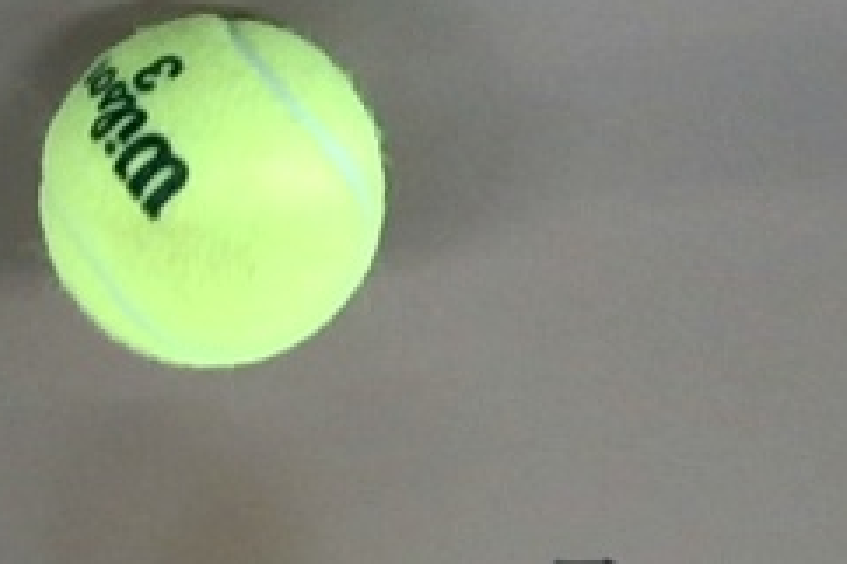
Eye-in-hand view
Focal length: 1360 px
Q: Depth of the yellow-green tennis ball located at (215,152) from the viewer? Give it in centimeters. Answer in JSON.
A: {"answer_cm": 23.9}
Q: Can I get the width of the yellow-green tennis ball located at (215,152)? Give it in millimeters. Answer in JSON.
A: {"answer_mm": 63}
